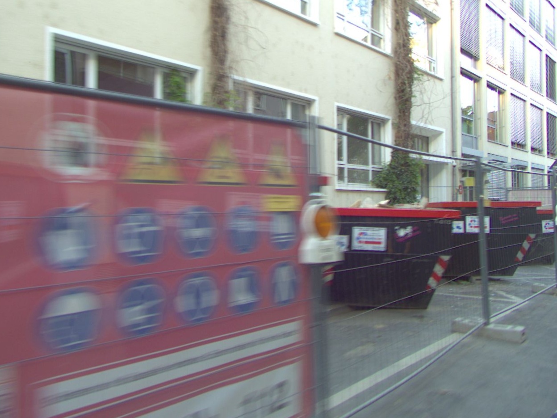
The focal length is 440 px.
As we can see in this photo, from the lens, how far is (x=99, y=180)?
1.73 meters

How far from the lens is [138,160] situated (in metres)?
1.94

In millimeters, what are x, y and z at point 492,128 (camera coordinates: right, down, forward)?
(8969, -3312, 20276)

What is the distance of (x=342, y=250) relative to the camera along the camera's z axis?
6.20m

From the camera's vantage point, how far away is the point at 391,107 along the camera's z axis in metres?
13.6

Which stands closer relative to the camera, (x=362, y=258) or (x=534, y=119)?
(x=362, y=258)

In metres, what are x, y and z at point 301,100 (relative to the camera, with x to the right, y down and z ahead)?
(0.53, -2.52, 10.83)

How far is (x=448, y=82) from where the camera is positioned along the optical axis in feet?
54.5

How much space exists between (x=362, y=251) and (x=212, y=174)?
14.2 ft

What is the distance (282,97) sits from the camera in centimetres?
1168

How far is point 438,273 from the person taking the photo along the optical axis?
32.2 ft

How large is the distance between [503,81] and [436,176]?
23.6 feet

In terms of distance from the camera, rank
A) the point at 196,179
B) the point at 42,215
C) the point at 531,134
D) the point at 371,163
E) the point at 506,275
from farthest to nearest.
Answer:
the point at 531,134, the point at 371,163, the point at 506,275, the point at 196,179, the point at 42,215

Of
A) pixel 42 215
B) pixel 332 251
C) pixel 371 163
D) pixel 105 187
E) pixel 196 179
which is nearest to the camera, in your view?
pixel 42 215

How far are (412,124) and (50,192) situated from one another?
1327 centimetres

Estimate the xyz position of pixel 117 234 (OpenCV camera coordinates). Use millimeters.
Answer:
(-1325, 201, 3527)

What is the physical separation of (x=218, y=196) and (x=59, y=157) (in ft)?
2.61

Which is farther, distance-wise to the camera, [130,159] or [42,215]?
[130,159]

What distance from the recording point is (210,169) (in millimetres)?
2255

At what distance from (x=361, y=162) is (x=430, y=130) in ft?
11.2

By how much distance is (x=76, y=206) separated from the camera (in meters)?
1.65

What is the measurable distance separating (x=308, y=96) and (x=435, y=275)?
15.6 feet

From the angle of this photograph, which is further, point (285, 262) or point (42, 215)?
point (285, 262)
